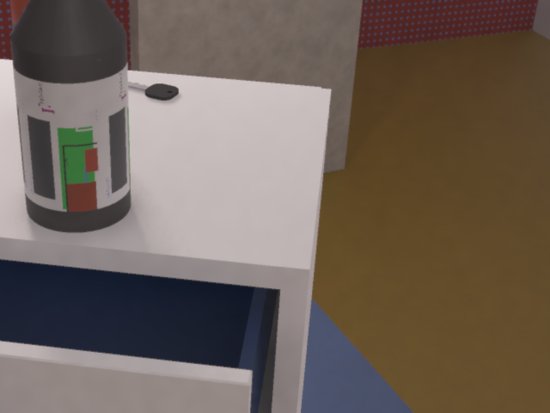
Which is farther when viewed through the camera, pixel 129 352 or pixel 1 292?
pixel 1 292

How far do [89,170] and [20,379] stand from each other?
0.413 feet

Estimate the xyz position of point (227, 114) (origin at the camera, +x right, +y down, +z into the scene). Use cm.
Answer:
(-3.7, -7.1, 71.7)

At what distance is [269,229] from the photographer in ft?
1.901

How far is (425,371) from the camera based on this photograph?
269.9 centimetres

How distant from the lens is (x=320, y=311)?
1414 mm

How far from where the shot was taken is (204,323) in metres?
0.704

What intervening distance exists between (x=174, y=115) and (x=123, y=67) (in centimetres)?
17.5

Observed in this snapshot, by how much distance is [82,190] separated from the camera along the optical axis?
0.549 m

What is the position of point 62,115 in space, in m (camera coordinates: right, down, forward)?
(-0.120, -0.051, 0.523)

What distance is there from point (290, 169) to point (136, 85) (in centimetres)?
17.3

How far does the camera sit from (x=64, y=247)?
55.4 cm

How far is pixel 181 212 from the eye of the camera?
591mm

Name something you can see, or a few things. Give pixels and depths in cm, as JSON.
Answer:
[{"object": "key", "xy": [156, 90], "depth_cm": 73.9}]

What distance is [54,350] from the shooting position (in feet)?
1.631

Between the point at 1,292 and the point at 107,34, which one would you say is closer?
the point at 107,34

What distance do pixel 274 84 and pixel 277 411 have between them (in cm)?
28.5
